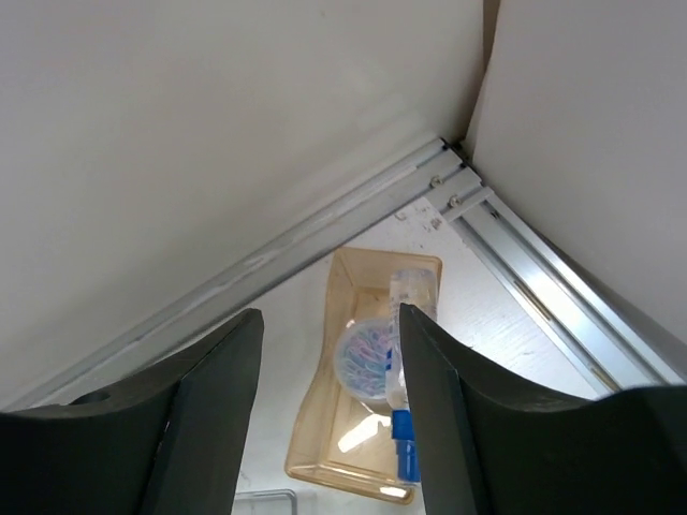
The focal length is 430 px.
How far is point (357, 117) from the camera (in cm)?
34.8
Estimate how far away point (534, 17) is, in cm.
28.8
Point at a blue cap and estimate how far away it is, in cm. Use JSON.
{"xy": [402, 423], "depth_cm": 24.3}
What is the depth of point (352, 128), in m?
0.36
